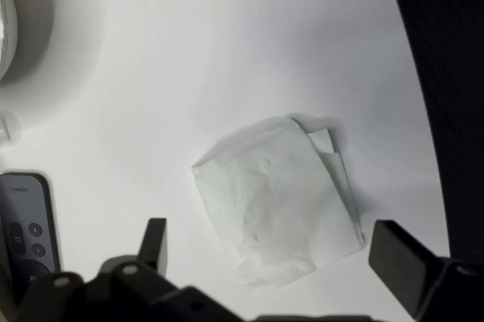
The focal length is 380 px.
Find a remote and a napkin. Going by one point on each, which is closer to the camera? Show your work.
Remote: at (26, 228), depth ~ 33.8 cm
Napkin: at (280, 202), depth ~ 26.8 cm
Comparison: 26.8 < 33.8
Closer: napkin
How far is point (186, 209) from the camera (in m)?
0.31
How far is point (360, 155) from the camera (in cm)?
27.2
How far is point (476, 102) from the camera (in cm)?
89.5
